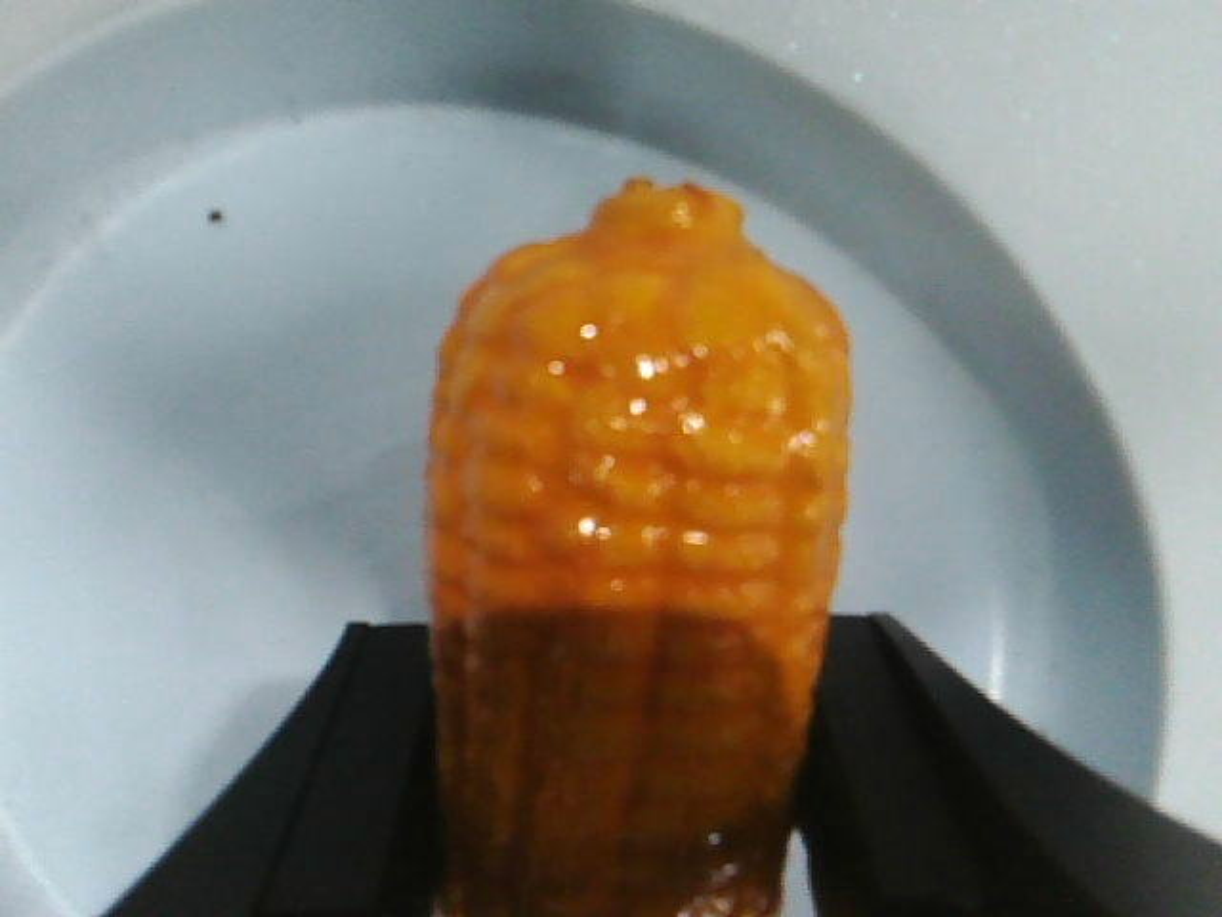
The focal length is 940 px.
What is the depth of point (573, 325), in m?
0.081
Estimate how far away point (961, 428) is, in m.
0.132
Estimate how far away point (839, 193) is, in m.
0.126
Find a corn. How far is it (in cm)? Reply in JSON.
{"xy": [638, 459], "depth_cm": 8.0}
